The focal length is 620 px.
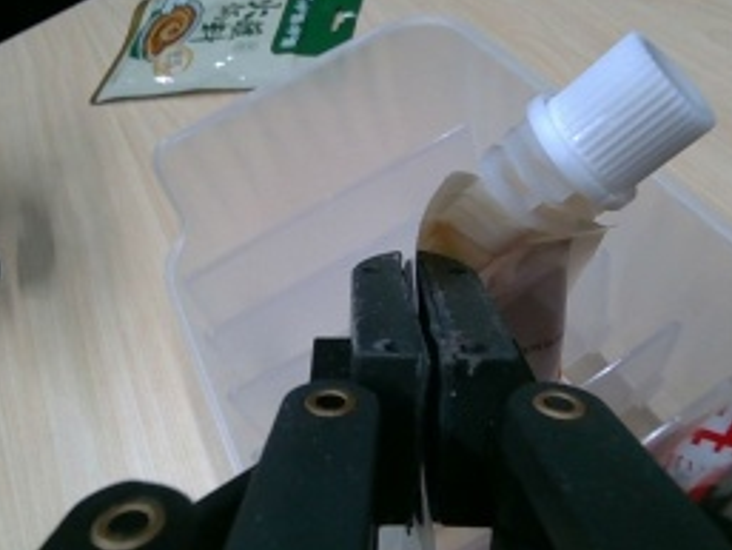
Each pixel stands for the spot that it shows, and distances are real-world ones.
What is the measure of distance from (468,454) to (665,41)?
1.091 feet

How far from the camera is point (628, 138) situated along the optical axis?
84mm

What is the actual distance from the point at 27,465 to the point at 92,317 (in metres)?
0.074

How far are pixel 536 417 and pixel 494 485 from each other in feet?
0.038

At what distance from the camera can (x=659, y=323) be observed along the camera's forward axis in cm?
19.3

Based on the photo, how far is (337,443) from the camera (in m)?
0.063

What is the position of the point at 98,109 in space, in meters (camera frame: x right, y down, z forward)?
(-0.181, -0.112, 0.410)

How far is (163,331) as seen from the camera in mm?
293

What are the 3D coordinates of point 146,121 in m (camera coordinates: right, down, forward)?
(-0.141, -0.099, 0.391)

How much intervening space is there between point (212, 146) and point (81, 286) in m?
0.139

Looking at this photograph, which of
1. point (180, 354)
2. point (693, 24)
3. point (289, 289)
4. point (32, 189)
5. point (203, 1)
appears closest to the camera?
point (289, 289)

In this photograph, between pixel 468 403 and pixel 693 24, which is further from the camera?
pixel 693 24

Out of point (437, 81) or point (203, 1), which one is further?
point (203, 1)

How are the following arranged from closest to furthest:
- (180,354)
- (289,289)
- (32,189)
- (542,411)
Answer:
(542,411) < (289,289) < (180,354) < (32,189)

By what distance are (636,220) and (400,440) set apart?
5.31 inches

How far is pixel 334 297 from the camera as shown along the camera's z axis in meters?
0.217

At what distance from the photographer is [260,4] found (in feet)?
1.379

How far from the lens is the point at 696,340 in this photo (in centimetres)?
18.0

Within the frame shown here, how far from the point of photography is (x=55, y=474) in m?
0.263

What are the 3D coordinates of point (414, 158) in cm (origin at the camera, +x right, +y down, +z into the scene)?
(1.8, -4.5, 23.6)

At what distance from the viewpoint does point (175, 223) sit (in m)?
0.332

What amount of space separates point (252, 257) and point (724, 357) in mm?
155
